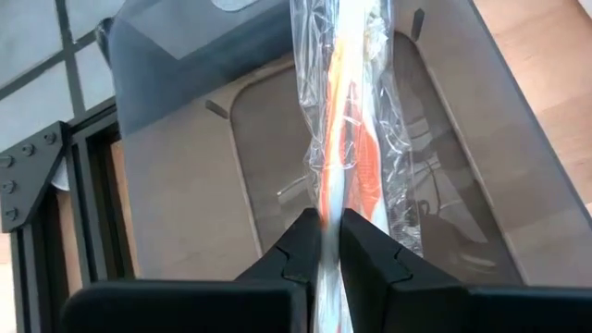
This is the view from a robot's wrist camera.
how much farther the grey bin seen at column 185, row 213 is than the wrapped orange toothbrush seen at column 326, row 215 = 0.090 m
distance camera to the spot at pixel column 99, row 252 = 0.183 m
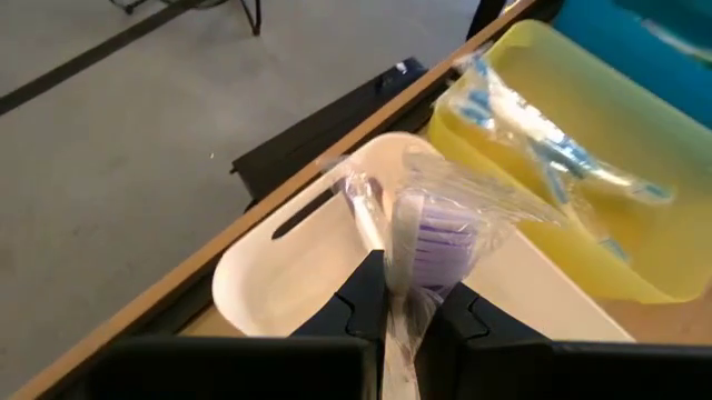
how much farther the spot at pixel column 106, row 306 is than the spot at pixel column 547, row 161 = 0.766 m
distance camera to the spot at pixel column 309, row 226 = 0.218 m
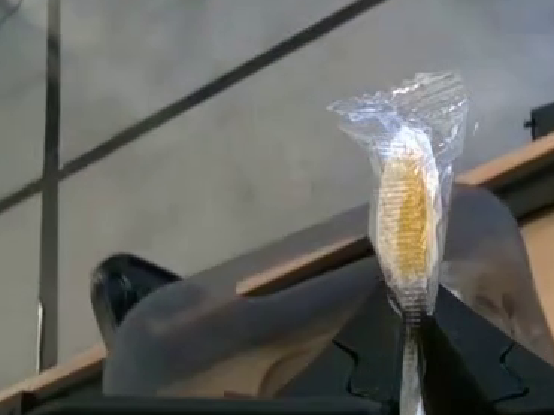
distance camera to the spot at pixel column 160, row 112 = 1.750 m
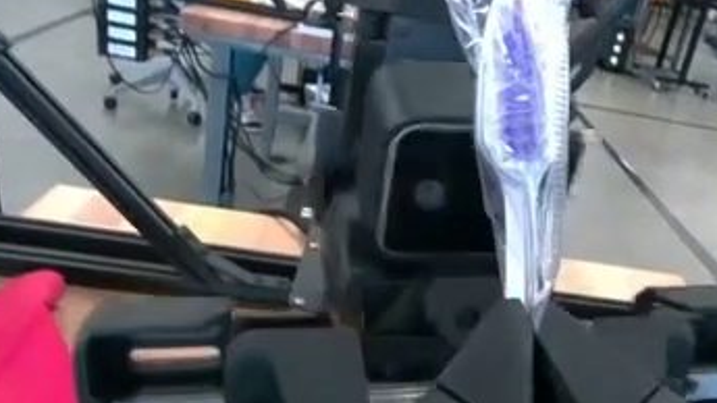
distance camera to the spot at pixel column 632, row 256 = 2.761 m
